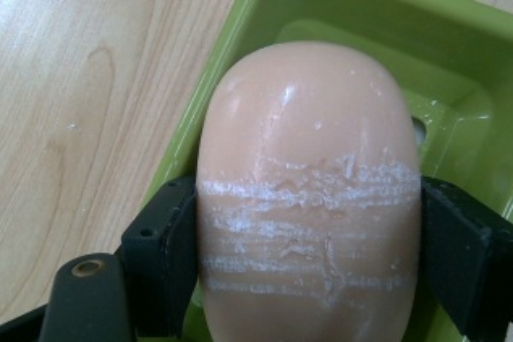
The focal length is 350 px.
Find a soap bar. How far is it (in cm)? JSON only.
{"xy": [309, 174], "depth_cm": 7.7}
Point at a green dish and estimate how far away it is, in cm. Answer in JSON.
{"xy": [478, 67], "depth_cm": 10.5}
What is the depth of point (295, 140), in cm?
7.7
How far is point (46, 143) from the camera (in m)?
0.14
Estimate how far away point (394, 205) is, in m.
0.08
